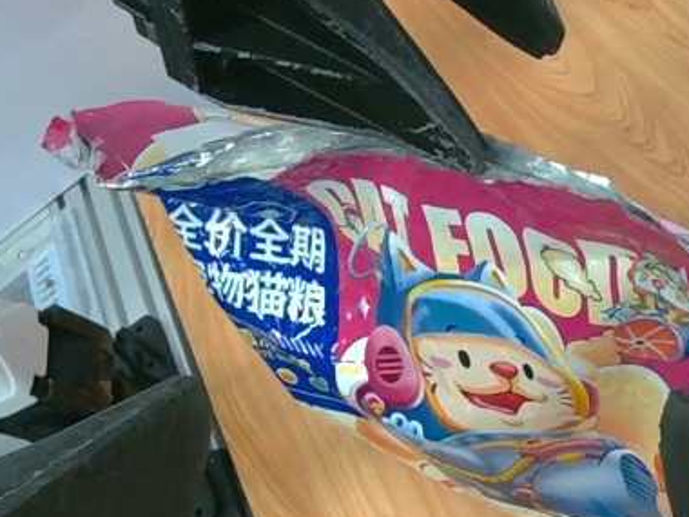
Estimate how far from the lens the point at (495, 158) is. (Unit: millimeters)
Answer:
207mm
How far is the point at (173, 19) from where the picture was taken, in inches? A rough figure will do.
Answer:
8in
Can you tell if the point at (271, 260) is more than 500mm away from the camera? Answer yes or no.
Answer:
no
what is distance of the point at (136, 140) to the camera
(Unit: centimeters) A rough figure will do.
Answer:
34cm
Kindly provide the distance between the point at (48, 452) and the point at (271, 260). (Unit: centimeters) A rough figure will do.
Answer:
24cm
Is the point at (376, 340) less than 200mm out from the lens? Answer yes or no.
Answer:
no
